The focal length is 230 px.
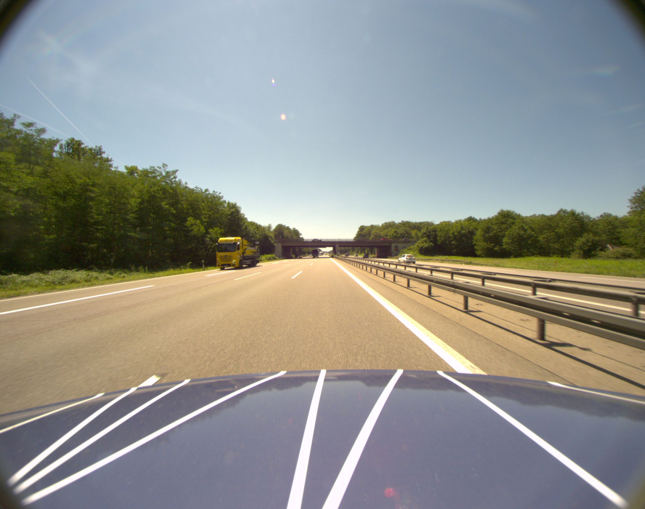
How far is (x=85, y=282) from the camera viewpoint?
16.7 m

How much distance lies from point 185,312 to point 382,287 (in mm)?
7787

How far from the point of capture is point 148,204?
26.7 meters

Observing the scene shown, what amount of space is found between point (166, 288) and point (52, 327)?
698cm

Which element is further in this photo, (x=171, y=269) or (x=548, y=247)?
(x=548, y=247)

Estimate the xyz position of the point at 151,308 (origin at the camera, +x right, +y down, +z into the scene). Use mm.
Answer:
(-5783, 1728, 7614)

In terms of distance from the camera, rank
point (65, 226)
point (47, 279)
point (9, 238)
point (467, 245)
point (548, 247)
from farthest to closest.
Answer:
point (467, 245)
point (548, 247)
point (65, 226)
point (9, 238)
point (47, 279)

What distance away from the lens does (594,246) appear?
41822 mm

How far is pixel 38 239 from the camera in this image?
57.5ft

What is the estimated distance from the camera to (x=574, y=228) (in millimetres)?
52723

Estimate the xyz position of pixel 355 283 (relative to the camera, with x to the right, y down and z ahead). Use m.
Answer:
(1.73, 1.41, 12.21)

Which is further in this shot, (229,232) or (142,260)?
(229,232)

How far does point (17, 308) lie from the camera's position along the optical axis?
8.37m

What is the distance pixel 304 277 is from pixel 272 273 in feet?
17.7

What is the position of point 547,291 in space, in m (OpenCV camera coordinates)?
(5.61, 0.86, 5.67)

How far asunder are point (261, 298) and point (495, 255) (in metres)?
75.6

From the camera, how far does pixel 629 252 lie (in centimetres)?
3630

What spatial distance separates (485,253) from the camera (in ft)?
205

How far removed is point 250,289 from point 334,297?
469cm

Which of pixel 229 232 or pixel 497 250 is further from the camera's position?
pixel 497 250

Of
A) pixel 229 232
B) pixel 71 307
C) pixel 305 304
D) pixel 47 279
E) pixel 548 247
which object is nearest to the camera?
pixel 305 304

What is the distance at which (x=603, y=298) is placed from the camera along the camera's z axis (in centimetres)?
481

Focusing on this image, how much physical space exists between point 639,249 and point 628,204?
7411 mm
